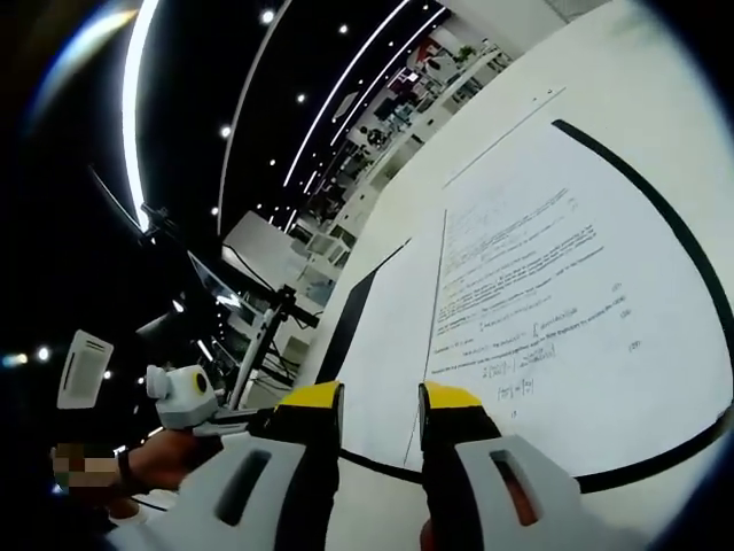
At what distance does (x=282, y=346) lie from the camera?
6.045 ft

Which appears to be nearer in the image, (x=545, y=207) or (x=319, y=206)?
(x=545, y=207)

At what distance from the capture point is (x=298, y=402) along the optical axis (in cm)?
8.0

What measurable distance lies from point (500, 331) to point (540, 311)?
0.094 ft

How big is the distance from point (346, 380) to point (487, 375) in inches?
8.22

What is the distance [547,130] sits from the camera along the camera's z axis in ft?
0.59

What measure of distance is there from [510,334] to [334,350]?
13.08 inches

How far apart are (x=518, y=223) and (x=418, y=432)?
0.17 metres

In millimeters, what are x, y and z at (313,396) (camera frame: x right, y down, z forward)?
(-24, 45, 85)

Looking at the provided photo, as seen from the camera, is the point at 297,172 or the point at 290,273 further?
the point at 297,172

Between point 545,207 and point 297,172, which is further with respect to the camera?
point 297,172

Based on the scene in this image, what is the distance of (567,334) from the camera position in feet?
0.29

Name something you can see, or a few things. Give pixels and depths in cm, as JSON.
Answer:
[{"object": "printed page", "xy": [539, 311], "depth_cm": 11.2}]

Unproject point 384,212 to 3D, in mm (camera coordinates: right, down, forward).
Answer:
(26, -207, 717)

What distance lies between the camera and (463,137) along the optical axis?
1.530 feet

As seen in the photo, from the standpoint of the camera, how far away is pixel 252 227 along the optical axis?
14.602ft

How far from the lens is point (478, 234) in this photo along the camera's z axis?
20.9 cm

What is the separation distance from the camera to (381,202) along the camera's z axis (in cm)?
89.3
